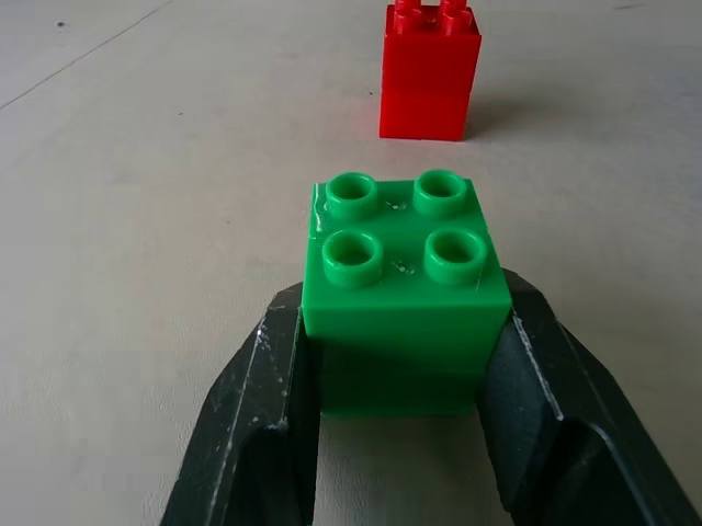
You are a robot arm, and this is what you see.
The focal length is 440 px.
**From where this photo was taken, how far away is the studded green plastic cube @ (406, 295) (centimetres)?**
Close to 6.8 cm.

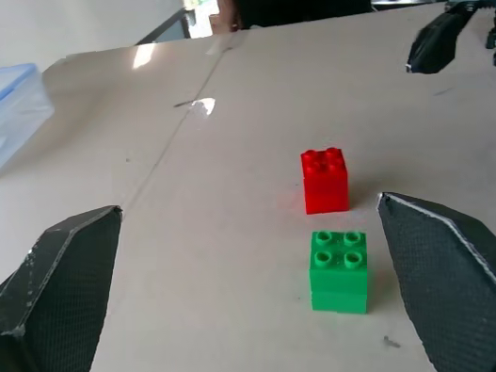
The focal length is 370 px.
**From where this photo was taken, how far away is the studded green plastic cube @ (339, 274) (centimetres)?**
Close to 20.6 cm.

